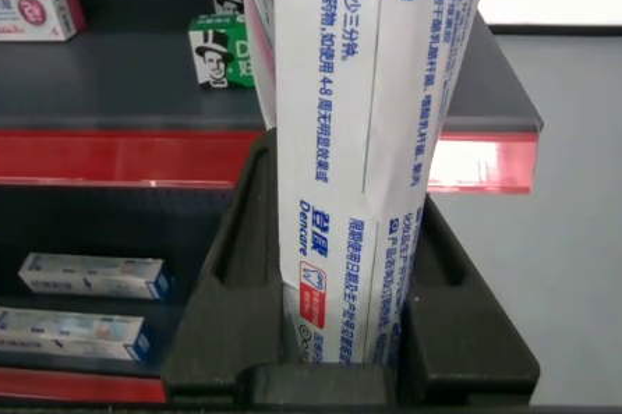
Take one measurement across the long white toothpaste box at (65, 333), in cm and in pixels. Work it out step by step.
Actual span ≈ 5.7 cm
Opposite edges: (64, 354), (67, 312)
Apparent span = √((67 − 64)² + (354 − 312)²) = 42 px
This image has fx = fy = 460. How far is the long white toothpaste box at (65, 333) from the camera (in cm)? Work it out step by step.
Distance from the camera = focal length × actual span ÷ apparent span = 460 × 5.7 ÷ 42 = 62.4 cm
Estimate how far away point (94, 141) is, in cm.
33.4
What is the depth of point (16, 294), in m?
0.718
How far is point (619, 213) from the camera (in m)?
1.316
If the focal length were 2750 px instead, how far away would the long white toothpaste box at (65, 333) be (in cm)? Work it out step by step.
Distance from the camera = focal length × actual span ÷ apparent span = 2750 × 5.7 ÷ 42 = 373.2 cm
